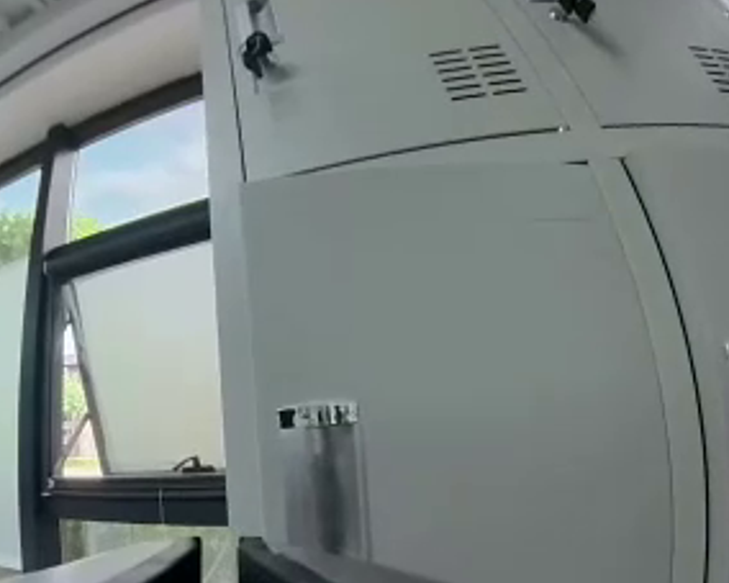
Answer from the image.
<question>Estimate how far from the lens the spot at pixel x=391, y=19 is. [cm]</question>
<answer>35.4 cm</answer>
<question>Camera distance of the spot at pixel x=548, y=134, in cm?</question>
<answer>30.1 cm</answer>
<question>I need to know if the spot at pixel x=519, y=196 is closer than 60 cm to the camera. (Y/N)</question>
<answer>Y</answer>
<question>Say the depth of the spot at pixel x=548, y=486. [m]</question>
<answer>0.208 m</answer>
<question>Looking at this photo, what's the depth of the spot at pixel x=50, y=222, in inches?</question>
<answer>43.4 in</answer>
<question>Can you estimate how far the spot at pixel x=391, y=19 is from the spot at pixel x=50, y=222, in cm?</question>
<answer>137.3 cm</answer>
